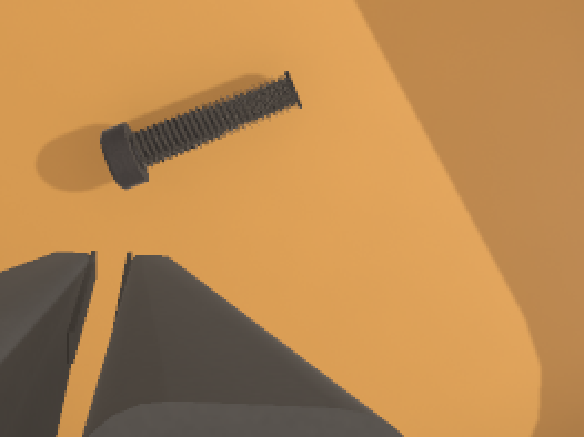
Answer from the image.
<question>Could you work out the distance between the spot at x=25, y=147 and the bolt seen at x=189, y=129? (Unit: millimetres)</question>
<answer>44 millimetres</answer>
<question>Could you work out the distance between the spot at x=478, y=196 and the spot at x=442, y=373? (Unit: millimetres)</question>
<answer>50 millimetres</answer>
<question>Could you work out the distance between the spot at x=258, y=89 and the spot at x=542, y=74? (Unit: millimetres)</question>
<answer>70 millimetres</answer>
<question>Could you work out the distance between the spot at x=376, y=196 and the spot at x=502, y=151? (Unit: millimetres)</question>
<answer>33 millimetres</answer>
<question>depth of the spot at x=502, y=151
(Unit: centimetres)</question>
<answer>23.5 centimetres</answer>
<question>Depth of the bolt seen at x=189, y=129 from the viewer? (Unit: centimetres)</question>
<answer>21.1 centimetres</answer>
